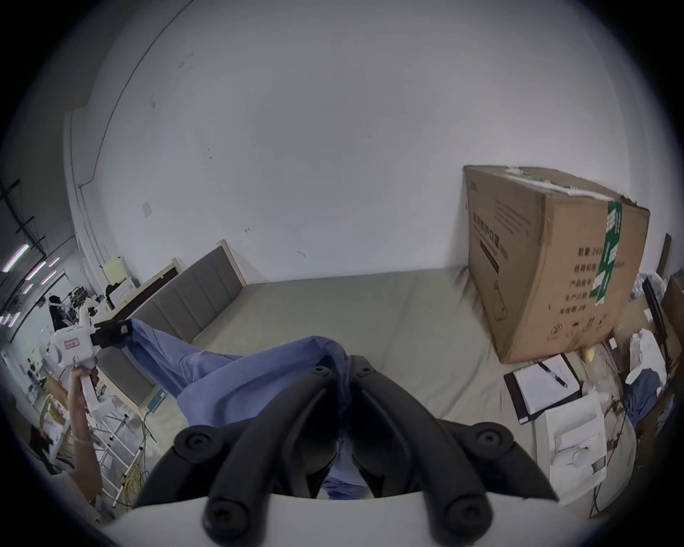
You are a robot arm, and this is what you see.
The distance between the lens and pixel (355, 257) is 109cm.
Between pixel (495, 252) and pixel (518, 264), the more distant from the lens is pixel (495, 252).
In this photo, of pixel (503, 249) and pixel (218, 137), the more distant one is pixel (218, 137).
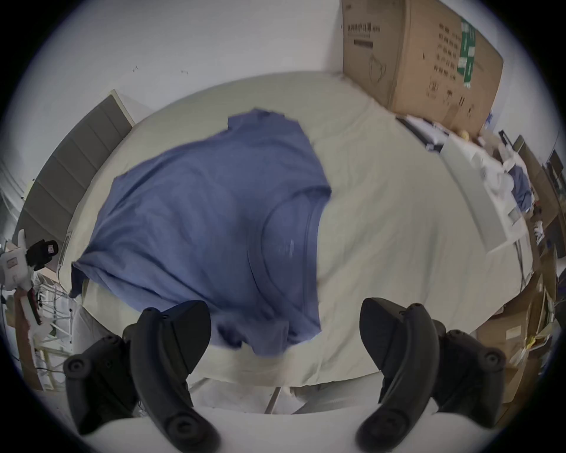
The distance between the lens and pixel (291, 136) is 31cm.
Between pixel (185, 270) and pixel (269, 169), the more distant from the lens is pixel (269, 169).
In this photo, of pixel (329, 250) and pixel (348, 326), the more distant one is pixel (329, 250).
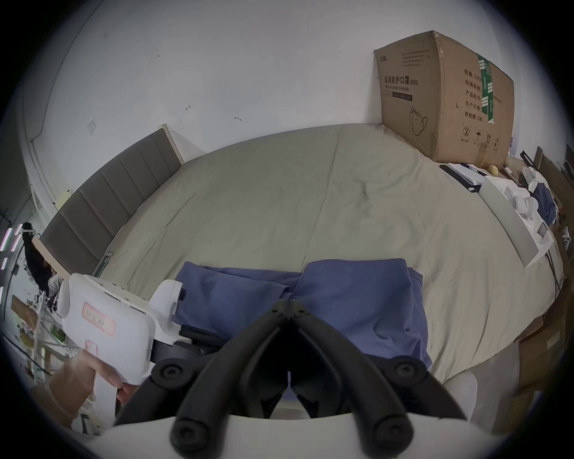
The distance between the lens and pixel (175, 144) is 106cm.
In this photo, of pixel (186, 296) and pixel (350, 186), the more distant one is pixel (350, 186).
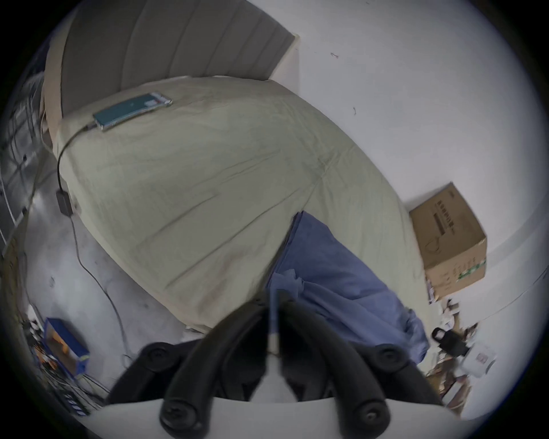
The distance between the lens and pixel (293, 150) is 37cm.
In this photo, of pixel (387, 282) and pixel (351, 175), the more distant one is pixel (351, 175).
